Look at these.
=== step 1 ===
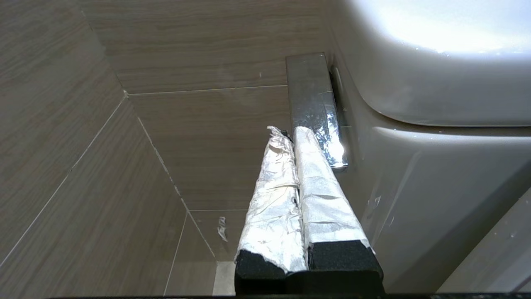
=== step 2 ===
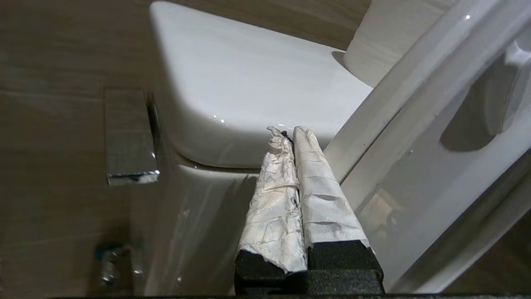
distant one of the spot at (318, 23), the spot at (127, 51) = the spot at (318, 23)
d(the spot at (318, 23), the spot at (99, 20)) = 0.311 m
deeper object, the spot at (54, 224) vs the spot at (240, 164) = the spot at (54, 224)
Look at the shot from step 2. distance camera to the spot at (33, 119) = 0.339 m
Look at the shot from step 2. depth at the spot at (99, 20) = 0.302 m
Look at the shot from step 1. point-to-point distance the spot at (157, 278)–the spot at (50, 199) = 0.293 m
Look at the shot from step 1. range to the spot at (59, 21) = 0.313 m
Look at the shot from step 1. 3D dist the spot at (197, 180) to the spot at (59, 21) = 0.316 m
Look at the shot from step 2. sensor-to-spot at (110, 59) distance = 0.334 m
